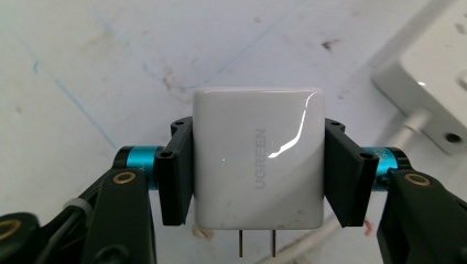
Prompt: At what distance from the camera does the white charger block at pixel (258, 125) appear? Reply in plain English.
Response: Approximately 0.088m.

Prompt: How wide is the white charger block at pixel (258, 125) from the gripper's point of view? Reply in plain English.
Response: Around 0.048m, I'd say.

